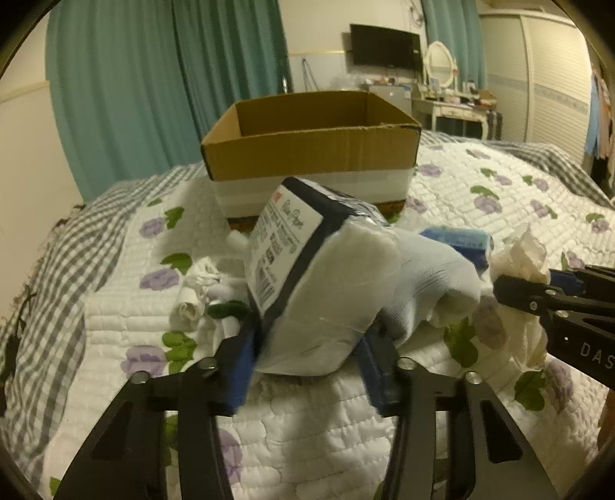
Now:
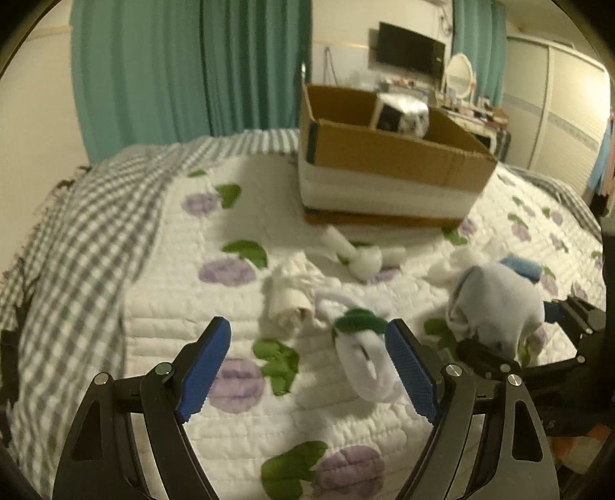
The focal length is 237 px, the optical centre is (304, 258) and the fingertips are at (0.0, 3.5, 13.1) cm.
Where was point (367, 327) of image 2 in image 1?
[229, 314]
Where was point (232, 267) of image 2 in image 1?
[163, 275]
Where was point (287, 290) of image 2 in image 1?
[183, 289]
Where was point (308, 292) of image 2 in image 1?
[199, 289]
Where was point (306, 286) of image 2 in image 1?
[197, 284]
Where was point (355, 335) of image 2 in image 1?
[221, 322]
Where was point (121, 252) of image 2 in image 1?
[93, 271]
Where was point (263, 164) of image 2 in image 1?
[205, 185]
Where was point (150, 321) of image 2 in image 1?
[99, 318]
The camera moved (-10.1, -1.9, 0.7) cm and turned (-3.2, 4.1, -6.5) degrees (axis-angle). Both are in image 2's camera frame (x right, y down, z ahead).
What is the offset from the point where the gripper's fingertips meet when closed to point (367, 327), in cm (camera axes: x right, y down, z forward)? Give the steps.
In image 1: (229, 314)
Lens distortion: small
With the camera's turn undone = (229, 314) rotated by (3.2, -4.1, 6.5) degrees = (206, 292)
Disparity in x = 206 - 367 = -161 px
Pixels from centre = 206 - 304 = -98 px
Depth = (focal length * move right - pixels from centre * move ahead) / disparity = (237 * (-10.1) - (-98) * 0.7) / (-161) = (-2393.7 - (-68.6)) / (-161) = -2325.1 / (-161) = 14.4 cm
Right of the camera: about 4.0 cm
Down from the camera: about 4.4 cm
Offset = (right, down, depth) - fingertips = (4.0, 4.4, 14.4) - (0.0, 3.5, 13.1) = (4.0, 0.9, 1.3) cm
Would closing now pinch that exact spot? maybe
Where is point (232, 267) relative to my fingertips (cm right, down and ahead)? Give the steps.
In image 1: (163, 275)
Lens distortion: too large to triangulate
Estimated depth: about 19.9 cm
Right of the camera: about -6.3 cm
Down from the camera: about 0.8 cm
Offset = (right, down, depth) - fingertips = (-6.3, 0.8, 19.9) - (0.0, 3.5, 13.1) = (-6.3, -2.7, 6.8) cm
Would closing now pinch that exact spot? no
